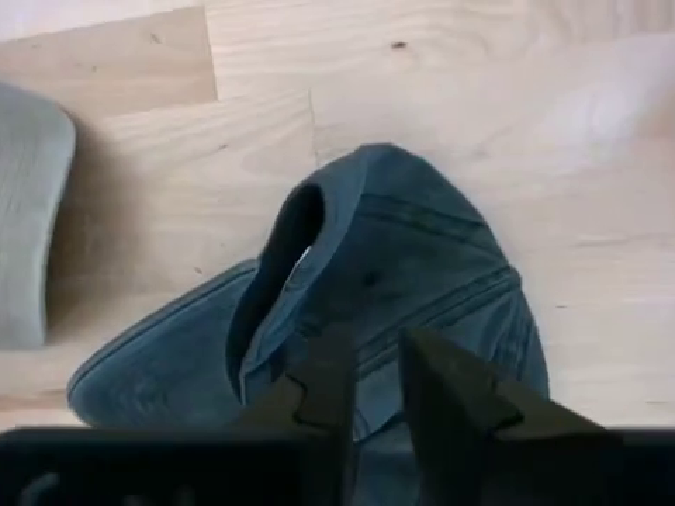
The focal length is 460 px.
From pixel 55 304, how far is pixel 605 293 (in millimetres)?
286

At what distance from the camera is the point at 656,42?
0.696 ft

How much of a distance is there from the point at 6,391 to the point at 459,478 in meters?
0.277

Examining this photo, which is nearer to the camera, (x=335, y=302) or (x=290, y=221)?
(x=290, y=221)

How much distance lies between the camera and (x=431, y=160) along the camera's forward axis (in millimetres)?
224

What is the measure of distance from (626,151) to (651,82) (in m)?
0.033

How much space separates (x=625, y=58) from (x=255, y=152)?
18.3 centimetres

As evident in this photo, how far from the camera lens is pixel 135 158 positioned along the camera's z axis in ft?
0.775

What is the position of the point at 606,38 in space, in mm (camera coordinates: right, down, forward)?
(127, -101, 214)

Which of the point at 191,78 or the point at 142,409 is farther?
the point at 191,78

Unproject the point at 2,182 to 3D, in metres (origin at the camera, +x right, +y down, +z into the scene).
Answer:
(-0.149, -0.032, 0.199)

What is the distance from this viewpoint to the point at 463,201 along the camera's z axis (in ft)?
0.716

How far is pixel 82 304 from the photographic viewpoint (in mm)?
244

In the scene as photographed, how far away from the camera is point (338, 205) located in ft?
0.599

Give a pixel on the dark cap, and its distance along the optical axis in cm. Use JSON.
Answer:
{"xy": [371, 281], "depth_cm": 22.4}

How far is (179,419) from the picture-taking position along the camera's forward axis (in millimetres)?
200

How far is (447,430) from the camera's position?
0.239 feet

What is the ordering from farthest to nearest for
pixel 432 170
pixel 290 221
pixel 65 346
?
pixel 65 346
pixel 432 170
pixel 290 221
